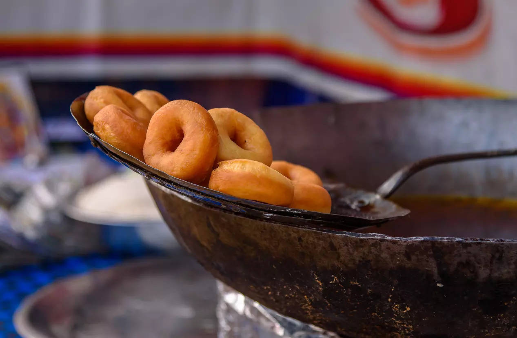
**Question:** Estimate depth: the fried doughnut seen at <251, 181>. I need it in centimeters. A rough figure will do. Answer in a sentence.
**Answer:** The depth of the fried doughnut seen at <251, 181> is 70 centimeters.

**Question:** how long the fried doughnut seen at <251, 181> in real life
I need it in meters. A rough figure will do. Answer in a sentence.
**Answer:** Based on the photo, the length of the fried doughnut seen at <251, 181> is estimated at 0.07 meters.

